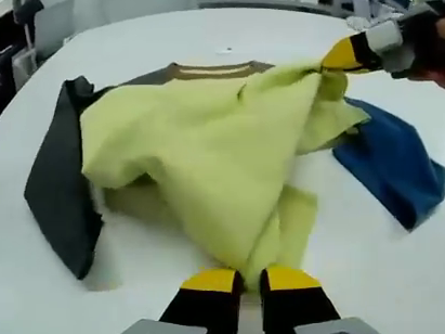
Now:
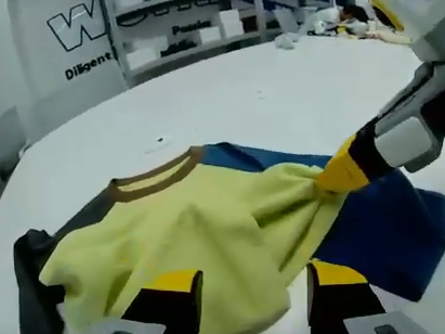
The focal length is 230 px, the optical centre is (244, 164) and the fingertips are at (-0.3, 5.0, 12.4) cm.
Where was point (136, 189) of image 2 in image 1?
[196, 73]
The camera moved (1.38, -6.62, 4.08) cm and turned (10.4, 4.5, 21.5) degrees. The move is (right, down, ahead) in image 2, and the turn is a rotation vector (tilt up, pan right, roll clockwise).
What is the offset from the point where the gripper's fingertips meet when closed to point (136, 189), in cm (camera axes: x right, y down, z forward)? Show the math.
In image 1: (196, 73)
Lens distortion: too large to triangulate
Depth by eye ≈ 27.0 cm
Right of the camera ≈ -13.7 cm
Down from the camera ≈ 3.2 cm
Offset = (right, down, depth) - fingertips = (-13.7, 3.2, 27.0) - (-0.3, 5.0, 12.4) = (-13.4, -1.8, 14.6) cm
Between the fingers? no
